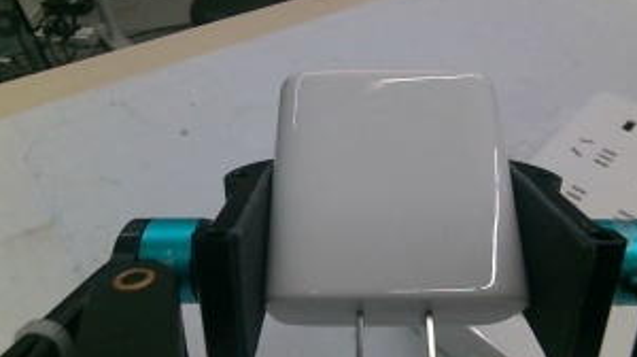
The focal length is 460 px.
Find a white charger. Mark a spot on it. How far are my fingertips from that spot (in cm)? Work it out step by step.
Where the fingertips would meet: at (385, 221), depth: about 11.4 cm
White charger: at (393, 253), depth: about 8.7 cm
Forward = object depth - fingertip depth = 8.7 - 11.4 = -2.7 cm
Right of the fingertips: about -0.1 cm
Down from the fingertips: about 0.4 cm
Total distance = sqrt(forward^2 + right^2 + down^2) = sqrt((-2.7)^2 + (-0.1)^2 + 0.4^2) = 2.7 cm
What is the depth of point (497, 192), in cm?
9.2
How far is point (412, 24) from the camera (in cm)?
43.9
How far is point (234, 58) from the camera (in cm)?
39.1
